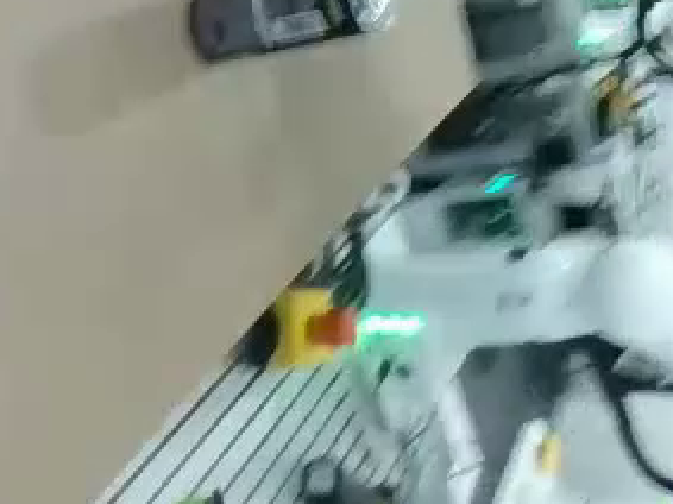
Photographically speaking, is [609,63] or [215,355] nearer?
[215,355]

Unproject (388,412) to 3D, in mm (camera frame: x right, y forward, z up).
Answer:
(63, 1052, -198)

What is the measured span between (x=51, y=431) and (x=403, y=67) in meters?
0.584

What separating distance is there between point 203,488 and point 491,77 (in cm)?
198.7

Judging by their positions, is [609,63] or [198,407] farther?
[609,63]

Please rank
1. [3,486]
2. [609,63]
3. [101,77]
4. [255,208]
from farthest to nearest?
[609,63] > [255,208] > [101,77] > [3,486]

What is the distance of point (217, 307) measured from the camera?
1.947 feet

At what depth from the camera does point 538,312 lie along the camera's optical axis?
0.938 m

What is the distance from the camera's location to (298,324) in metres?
0.840

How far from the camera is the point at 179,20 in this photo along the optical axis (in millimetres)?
569

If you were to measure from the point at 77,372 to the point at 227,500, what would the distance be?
0.371 metres

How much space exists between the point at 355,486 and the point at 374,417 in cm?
11.5

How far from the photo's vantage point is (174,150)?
56.1 centimetres

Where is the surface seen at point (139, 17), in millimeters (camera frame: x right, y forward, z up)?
(-129, 532, 148)

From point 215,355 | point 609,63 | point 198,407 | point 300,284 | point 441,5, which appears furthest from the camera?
point 609,63

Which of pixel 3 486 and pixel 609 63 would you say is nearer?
pixel 3 486

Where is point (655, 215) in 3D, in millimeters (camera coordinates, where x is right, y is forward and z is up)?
(1077, 2792, 122)

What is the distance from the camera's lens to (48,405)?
446 millimetres

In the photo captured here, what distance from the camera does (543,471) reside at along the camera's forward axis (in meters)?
1.336

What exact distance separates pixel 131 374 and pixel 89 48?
0.641 feet

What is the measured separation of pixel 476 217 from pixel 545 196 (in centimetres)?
26.7

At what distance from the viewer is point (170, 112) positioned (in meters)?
0.560

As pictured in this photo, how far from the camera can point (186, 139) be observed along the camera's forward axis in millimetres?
574
